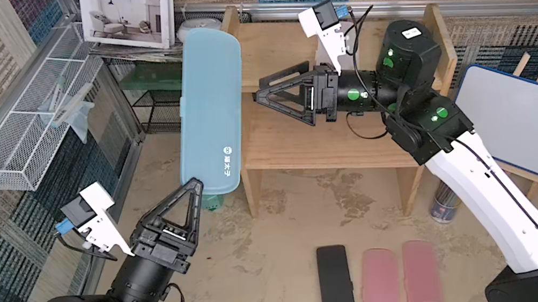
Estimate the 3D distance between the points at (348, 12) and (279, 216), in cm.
62.8
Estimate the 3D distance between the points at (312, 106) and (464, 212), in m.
0.241
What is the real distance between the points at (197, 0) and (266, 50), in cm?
31.4
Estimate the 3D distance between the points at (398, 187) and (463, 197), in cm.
56.7
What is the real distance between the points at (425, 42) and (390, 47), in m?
0.043
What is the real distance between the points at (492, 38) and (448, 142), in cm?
69.8
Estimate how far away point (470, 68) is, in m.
0.994
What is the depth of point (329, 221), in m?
1.029
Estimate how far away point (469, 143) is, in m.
0.511
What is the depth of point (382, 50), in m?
0.497
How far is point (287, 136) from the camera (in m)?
0.910
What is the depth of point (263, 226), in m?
1.023
